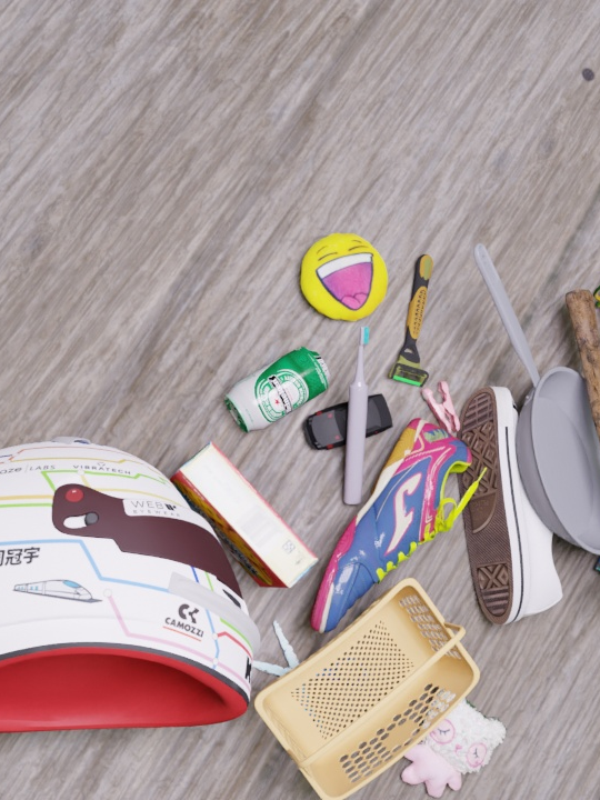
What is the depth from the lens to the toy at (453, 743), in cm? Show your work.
Edge pixels: (407, 784), (481, 713)
Real size parallel to the image plane ≈ 10.4 cm
Size in the image = sqrt((481 - 407)^2 + (784 - 713)^2) = 103 px
Focal length ≈ 1020 px
Depth = focal length * real size / size in the image = 1020 * 10.4 / 103 = 103.0 cm
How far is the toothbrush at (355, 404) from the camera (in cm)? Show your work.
Edge pixels: (361, 328), (351, 505)
Real size parallel to the image plane ≈ 17.6 cm
Size in the image = sqrt((361 - 351)^2 + (505 - 328)^2) = 177 px
Depth = focal length * real size / size in the image = 1020 * 17.6 / 177 = 101.4 cm
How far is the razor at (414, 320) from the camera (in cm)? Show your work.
Edge pixels: (432, 258), (402, 383)
Real size parallel to the image plane ≈ 13.8 cm
Size in the image = sqrt((432 - 402)^2 + (383 - 258)^2) = 129 px
Depth = focal length * real size / size in the image = 1020 * 13.8 / 129 = 109.1 cm
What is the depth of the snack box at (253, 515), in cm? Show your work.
Edge pixels: (188, 460), (297, 582)
Real size parallel to the image plane ≈ 15.2 cm
Size in the image = sqrt((297 - 188)^2 + (582 - 460)^2) = 164 px
Depth = focal length * real size / size in the image = 1020 * 15.2 / 164 = 94.5 cm
